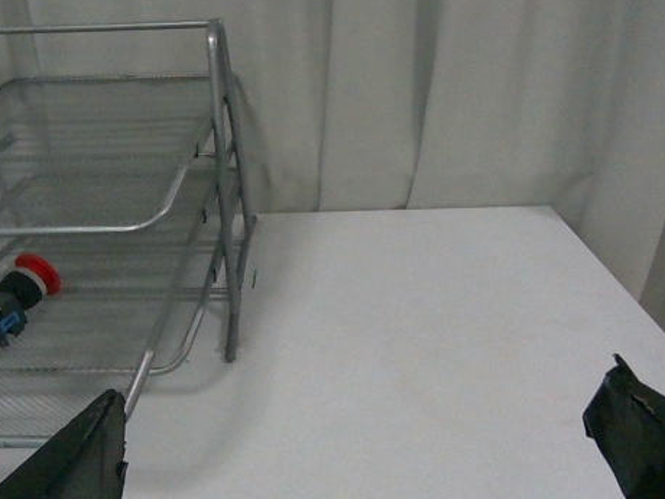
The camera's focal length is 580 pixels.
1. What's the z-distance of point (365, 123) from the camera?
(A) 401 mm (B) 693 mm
(B)
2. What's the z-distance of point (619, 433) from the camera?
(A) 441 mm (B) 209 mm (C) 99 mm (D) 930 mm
(C)
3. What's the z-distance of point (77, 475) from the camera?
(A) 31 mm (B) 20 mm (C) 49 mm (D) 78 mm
(D)
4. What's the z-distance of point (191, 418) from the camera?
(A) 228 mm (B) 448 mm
(B)
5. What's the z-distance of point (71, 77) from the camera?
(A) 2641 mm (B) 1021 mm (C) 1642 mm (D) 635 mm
(D)
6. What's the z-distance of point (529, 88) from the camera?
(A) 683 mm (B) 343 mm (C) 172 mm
(A)
